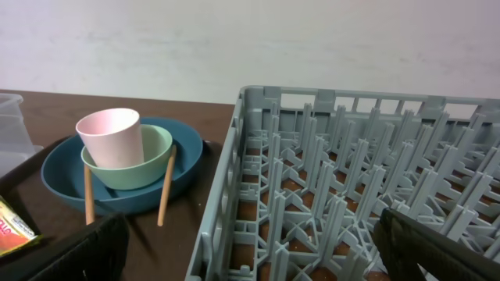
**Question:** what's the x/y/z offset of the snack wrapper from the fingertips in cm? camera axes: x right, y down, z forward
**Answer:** (-24.8, 6.9, 17.7)

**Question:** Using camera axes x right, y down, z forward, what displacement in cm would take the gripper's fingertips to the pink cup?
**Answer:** (-17.9, -6.0, 25.4)

